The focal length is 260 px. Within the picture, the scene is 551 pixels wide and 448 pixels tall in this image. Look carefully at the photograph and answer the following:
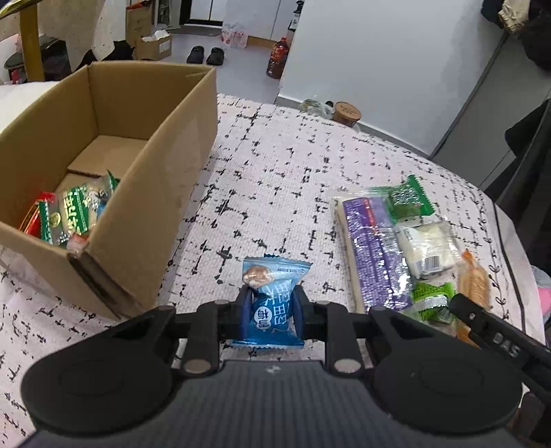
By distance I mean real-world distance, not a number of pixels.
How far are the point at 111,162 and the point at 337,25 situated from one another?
1.140 metres

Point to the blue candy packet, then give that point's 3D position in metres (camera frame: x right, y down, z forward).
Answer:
(272, 303), at (0.000, 0.040, 0.136)

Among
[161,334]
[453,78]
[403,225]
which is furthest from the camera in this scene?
[453,78]

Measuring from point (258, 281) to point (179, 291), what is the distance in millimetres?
67

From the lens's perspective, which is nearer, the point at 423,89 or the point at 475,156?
the point at 475,156

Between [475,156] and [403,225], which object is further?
[475,156]

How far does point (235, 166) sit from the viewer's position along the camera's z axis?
0.256 metres

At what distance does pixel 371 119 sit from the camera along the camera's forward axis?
3.883 ft

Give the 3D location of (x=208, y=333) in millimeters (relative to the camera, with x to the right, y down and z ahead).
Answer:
(-21, 33, 76)

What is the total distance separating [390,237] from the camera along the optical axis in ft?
0.641

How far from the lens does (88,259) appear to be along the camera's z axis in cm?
8.3

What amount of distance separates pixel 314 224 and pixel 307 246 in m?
0.026

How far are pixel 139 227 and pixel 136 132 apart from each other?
184 millimetres

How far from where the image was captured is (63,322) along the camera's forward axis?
125 millimetres

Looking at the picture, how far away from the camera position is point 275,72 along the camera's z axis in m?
1.423

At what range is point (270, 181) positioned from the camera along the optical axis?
0.823ft

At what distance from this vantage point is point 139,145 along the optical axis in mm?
245

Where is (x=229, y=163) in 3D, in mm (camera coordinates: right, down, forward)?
(-44, -70, 258)
